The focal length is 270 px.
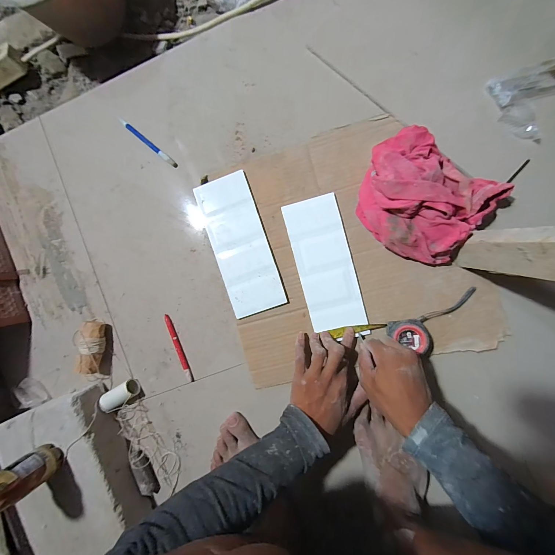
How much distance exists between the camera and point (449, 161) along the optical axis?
0.424 meters

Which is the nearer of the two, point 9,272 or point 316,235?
point 316,235

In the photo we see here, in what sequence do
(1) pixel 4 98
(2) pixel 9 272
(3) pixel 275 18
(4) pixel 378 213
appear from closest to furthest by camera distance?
1. (4) pixel 378 213
2. (3) pixel 275 18
3. (2) pixel 9 272
4. (1) pixel 4 98

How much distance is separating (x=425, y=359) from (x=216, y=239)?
41.8 cm

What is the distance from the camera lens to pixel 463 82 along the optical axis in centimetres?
43.2

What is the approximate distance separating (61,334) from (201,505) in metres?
0.430

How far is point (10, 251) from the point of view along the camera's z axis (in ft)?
1.755

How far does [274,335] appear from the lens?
18.78 inches

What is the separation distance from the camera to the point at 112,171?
1.662 ft

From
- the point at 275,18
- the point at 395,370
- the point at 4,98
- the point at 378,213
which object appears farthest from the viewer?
the point at 4,98

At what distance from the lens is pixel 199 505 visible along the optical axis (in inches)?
11.73

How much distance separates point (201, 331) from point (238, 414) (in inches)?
6.44

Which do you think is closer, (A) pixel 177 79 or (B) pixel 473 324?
(B) pixel 473 324

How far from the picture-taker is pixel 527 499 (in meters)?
0.274

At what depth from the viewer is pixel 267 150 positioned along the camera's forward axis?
0.479m

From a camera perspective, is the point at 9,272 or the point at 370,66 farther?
the point at 9,272

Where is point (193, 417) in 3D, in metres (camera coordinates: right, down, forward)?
(-0.158, 0.264, 0.501)

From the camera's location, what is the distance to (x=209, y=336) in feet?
1.617

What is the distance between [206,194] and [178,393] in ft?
1.224

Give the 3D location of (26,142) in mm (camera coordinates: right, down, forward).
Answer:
(-497, -268, 527)

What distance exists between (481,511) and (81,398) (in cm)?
58.1

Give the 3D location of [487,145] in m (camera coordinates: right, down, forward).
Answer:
(0.343, -0.216, 0.435)

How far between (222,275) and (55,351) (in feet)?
1.217
